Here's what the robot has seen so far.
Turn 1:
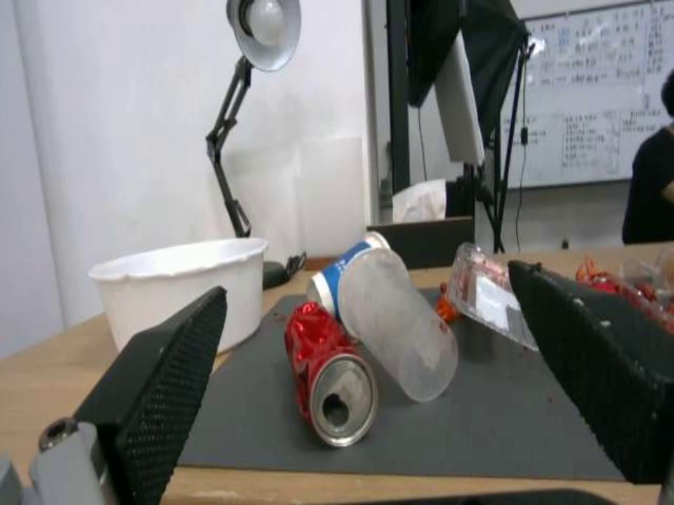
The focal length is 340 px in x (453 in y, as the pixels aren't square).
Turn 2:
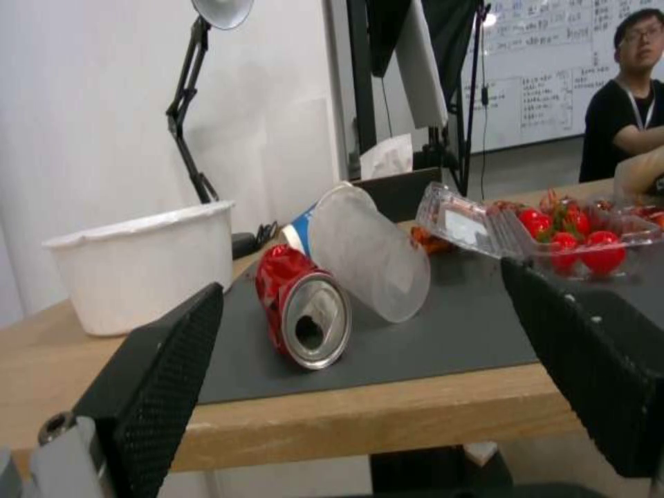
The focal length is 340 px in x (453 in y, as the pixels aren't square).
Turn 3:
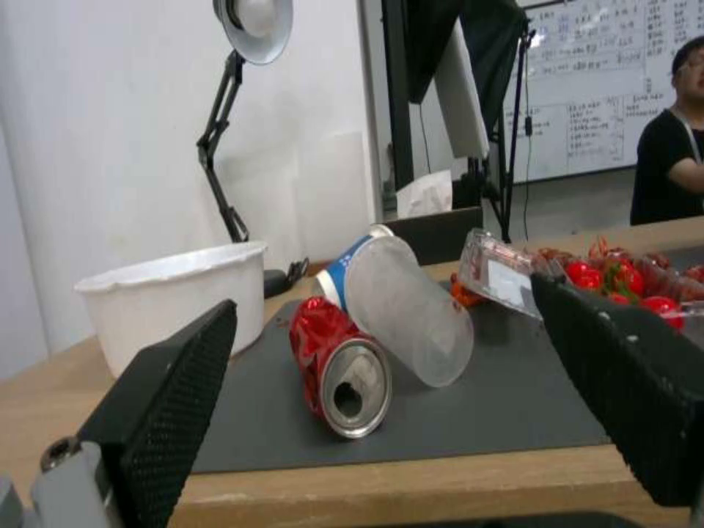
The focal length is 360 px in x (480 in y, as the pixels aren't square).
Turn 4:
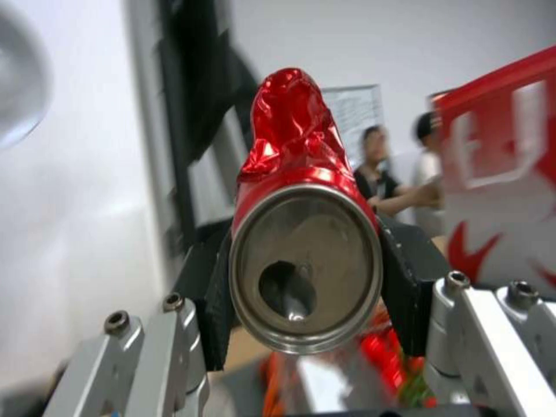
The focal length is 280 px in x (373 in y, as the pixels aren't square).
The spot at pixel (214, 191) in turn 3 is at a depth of 77 centimetres.
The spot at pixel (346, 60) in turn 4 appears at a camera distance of 289 centimetres.
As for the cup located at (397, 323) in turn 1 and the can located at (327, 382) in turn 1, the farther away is the cup.
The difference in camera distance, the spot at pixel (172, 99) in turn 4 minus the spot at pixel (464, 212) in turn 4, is 23 centimetres.
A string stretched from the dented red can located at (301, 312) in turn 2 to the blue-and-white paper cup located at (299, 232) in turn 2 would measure 22 centimetres.
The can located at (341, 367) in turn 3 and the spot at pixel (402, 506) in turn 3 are 8 centimetres apart.
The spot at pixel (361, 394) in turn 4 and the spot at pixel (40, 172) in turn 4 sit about 65 centimetres from each other.
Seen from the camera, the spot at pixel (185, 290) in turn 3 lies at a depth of 37 centimetres.
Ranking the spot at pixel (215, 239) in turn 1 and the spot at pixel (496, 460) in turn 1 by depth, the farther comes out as the spot at pixel (215, 239) in turn 1.
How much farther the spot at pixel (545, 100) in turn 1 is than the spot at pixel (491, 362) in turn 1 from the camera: 195 centimetres.
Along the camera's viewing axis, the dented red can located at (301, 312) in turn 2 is 24 centimetres out.
